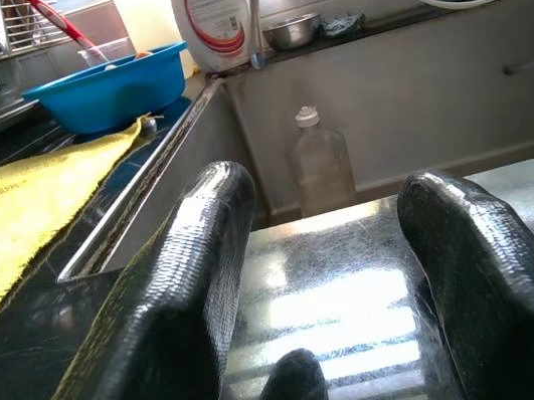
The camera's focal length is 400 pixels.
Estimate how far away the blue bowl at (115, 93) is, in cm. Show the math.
Actual size ≈ 13.4 cm
Edges: (51, 113), (182, 74)
Apparent size = √((182 − 51)² + (113 − 74)²) = 137 px
Depth = focal length × actual size ÷ apparent size = 400 × 13.4 ÷ 137 = 39.1 cm
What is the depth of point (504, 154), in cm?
62.6
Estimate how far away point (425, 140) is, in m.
0.62
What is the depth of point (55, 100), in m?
0.38
